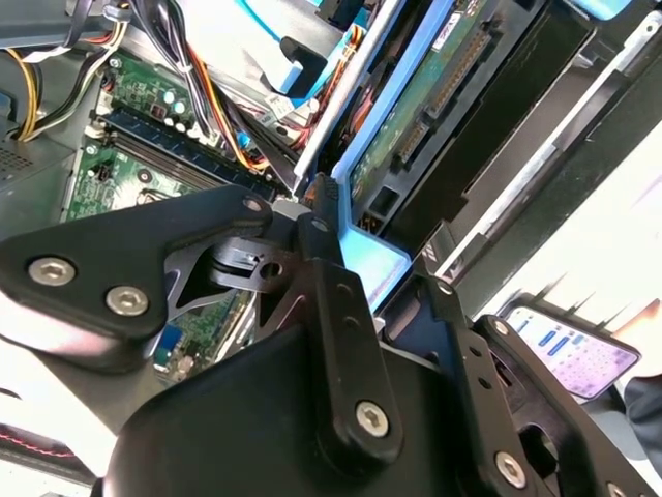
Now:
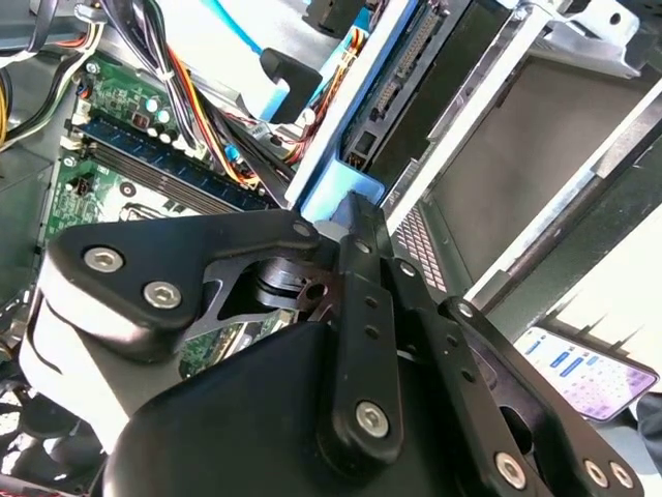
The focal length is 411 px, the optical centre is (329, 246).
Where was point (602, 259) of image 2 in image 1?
[564, 222]
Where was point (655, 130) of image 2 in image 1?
[603, 110]
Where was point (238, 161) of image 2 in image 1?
[248, 148]
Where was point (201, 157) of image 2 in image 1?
[213, 145]
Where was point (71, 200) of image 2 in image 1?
[92, 186]
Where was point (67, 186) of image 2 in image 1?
[89, 173]
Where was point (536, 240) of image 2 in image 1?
[509, 206]
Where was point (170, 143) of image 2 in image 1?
[185, 132]
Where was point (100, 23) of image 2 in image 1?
[124, 22]
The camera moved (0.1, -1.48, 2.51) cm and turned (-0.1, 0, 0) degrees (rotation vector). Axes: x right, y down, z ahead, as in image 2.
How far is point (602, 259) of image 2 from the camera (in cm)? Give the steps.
Match in image 1: (564, 222)
Lens distortion: small
Without the rotation = (564, 222) rotated by (0.1, 0, 0) degrees = (564, 221)
Disparity in x = 564 − 602 = -38 px
Pixels from centre = 564 − 329 = 235 px
Depth = (focal length × move right − pixels from centre × move ahead) / disparity = (411 × 0.1 − 235 × 2.51) / (-38) = (41.1 − 589.85) / (-38) = -548.75 / (-38) = 14.4 cm
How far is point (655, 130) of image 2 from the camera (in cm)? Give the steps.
Match in image 1: (603, 110)
Lens distortion: small
Without the rotation = (603, 110) rotated by (0.1, 0, 0) degrees = (603, 109)
Disparity in x = 603 − 655 = -52 px
Pixels from centre = 603 − 329 = 274 px
Depth = (focal length × move right − pixels from centre × move ahead) / disparity = (411 × 0.1 − 274 × 2.51) / (-52) = (41.1 − 687.74) / (-52) = -646.64 / (-52) = 12.4 cm
